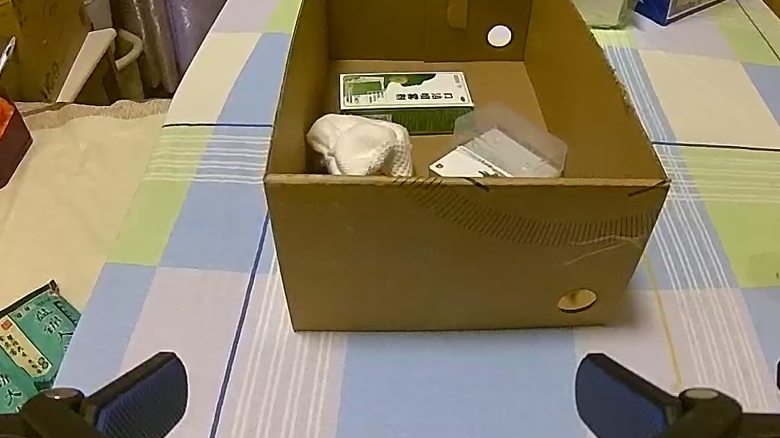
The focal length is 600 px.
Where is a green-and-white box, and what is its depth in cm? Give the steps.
Position in the image: (422, 101)
Edges: (340, 105), (472, 102)
Apparent size = √((472 − 340)² + (105 − 102)²) = 132 px
Real size ≈ 11.3 cm
Depth = focal length × real size ÷ apparent size = 600 × 11.3 ÷ 132 = 51.4 cm
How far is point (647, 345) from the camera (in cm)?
37.0
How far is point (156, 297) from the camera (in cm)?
40.1
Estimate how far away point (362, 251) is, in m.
0.324
